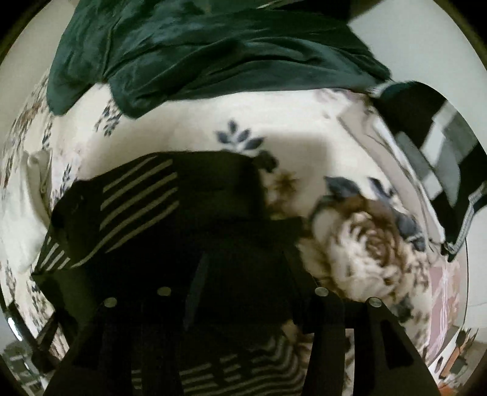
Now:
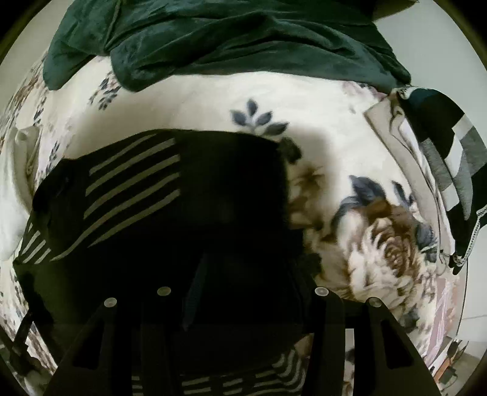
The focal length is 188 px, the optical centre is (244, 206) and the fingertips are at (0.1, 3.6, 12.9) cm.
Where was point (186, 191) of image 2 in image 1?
[184, 202]
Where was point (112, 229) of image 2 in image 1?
[124, 237]
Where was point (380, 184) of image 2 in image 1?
[355, 181]
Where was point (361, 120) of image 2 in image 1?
[335, 124]
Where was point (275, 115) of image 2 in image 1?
[252, 131]
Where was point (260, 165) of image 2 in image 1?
[242, 175]
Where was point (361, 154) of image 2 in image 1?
[336, 156]
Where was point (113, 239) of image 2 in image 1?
[126, 246]
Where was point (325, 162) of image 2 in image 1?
[300, 167]
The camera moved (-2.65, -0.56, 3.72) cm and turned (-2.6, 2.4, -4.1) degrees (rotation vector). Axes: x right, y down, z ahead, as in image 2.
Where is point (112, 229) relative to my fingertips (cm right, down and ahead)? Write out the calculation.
Same point in image 1: (124, 237)
Lens distortion: too large to triangulate
Depth ≈ 15.6 cm
Right of the camera ≈ -13.5 cm
Down from the camera ≈ 2.4 cm
From the fingertips = (right, down, depth) − fingertips = (-13.5, 2.4, 15.6) − (0.1, 3.6, 12.9) = (-13.6, -1.2, 2.7) cm
Between the fingers? no
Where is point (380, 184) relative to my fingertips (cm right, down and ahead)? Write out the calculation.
Same point in image 1: (355, 181)
Lens distortion: too large to triangulate
Depth ≈ 19.0 cm
Right of the camera ≈ 17.2 cm
Down from the camera ≈ -2.8 cm
From the fingertips = (right, down, depth) − fingertips = (17.2, -2.8, 19.0) − (0.1, 3.6, 12.9) = (17.1, -6.4, 6.1) cm
Between the fingers? no
